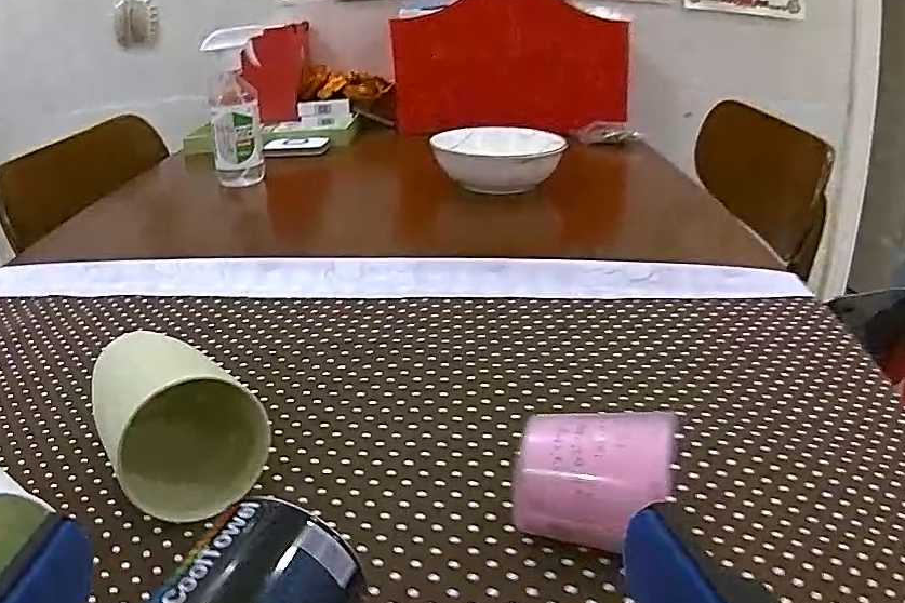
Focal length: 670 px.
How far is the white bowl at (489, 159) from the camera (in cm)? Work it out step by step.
Physical span ≈ 14.5 cm
Edges: (438, 160), (559, 160)
Span in pixels = 559 - 438 = 121 px
Depth = focal length * physical span / span in pixels = 670 * 14.5 / 121 = 80.3 cm
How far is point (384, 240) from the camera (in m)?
0.653
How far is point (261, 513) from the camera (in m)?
0.234
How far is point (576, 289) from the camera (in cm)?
52.4
